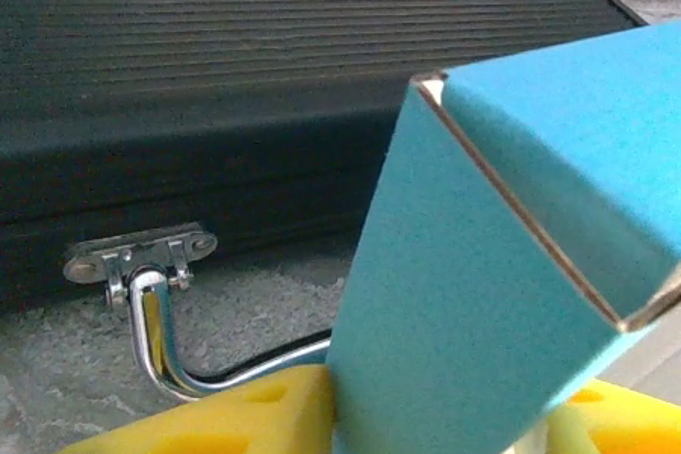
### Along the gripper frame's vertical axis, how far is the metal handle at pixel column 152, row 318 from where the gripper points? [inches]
down 0.8 inches

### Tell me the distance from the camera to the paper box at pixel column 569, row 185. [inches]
2.0 inches

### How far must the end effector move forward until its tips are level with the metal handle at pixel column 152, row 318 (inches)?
1.7 inches

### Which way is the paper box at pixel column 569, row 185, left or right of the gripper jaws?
right

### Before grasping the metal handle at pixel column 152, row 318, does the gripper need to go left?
yes

